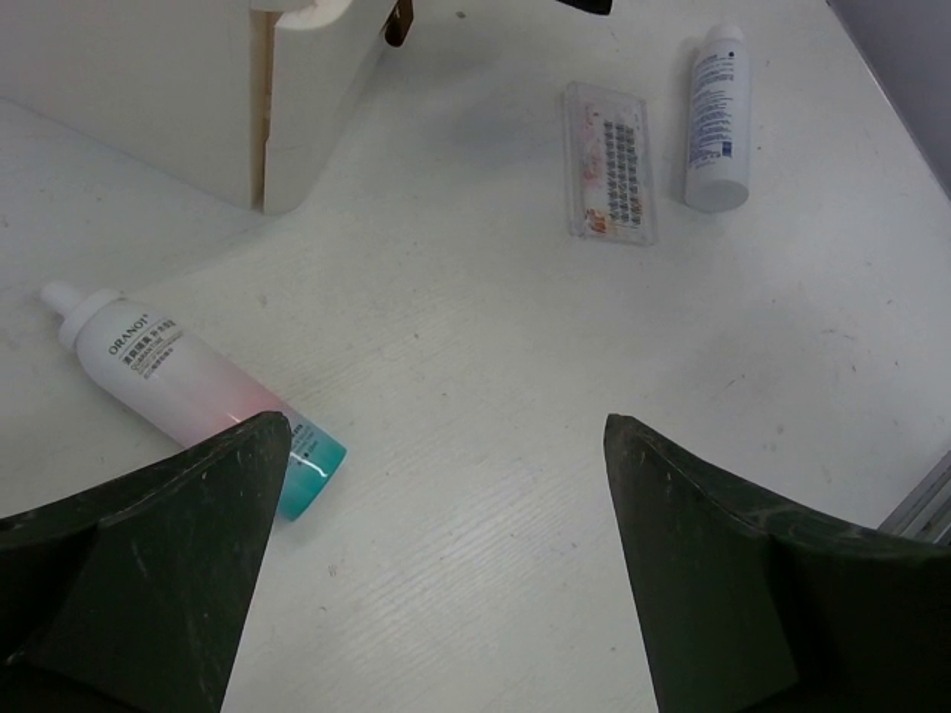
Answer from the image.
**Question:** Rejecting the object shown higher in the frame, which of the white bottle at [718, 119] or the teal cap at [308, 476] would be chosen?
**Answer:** the teal cap

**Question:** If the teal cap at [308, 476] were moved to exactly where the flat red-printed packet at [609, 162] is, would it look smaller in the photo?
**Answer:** yes

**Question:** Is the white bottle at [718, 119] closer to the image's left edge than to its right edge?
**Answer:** no

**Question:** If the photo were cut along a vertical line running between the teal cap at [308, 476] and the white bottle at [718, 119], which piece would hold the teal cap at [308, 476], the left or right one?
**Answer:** left

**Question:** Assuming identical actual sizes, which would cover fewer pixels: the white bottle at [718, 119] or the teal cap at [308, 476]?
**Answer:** the white bottle

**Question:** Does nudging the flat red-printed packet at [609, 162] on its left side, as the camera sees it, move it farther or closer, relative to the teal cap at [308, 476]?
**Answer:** farther

